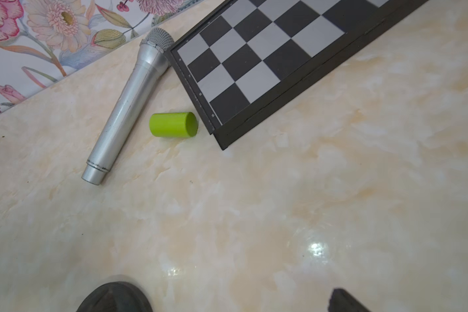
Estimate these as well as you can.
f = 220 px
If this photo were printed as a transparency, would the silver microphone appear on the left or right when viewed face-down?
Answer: right
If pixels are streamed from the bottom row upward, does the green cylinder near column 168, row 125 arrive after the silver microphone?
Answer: no
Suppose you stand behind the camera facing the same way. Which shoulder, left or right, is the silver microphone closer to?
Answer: left
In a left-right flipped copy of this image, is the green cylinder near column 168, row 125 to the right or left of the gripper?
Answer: right
